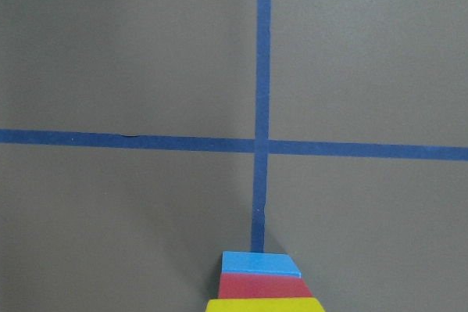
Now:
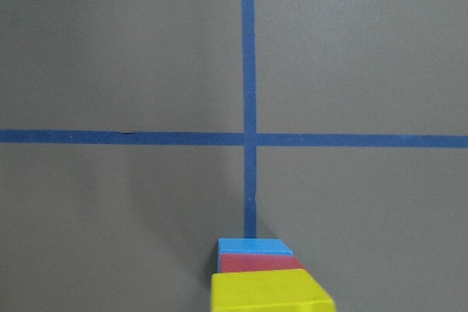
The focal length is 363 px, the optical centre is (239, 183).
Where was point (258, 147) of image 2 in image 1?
[269, 155]
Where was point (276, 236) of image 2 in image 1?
[285, 251]
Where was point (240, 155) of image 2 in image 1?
[249, 163]
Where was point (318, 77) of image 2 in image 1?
[337, 81]
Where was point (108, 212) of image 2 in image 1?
[109, 218]
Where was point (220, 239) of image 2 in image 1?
[225, 253]
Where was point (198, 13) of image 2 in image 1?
[210, 9]
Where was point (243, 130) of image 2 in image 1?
[254, 137]
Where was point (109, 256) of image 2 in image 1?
[109, 264]
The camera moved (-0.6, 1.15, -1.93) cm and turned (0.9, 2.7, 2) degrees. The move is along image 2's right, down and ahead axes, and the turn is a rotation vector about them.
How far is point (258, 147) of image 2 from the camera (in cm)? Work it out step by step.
Match in image 1: (269, 155)
Lens distortion: small
Corrected for the turn = (269, 155) rotated by (-0.9, -2.7, -2) degrees = (251, 160)
Shift in y = 160 - 147 = 13 px
Pixels from centre = 160 - 183 = -23 px
Depth = (focal length * move down - pixels from centre * move ahead) / shift = (363 * 1.15 - (-23) * (-1.93)) / 13 = (417.45 - 44.39) / 13 = 373.06 / 13 = 28.7 cm
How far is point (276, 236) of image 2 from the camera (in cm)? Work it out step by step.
Match in image 1: (285, 251)
Lens distortion: small
Corrected for the turn = (285, 251) rotated by (-0.9, -2.7, -2) degrees = (270, 255)
Shift in y = 255 - 236 = 19 px
Pixels from centre = 255 - 183 = 72 px
Depth = (focal length * move down - pixels from centre * move ahead) / shift = (363 * 1.15 - 72 * (-1.93)) / 19 = (417.45 - (-138.96)) / 19 = 556.41 / 19 = 29.3 cm
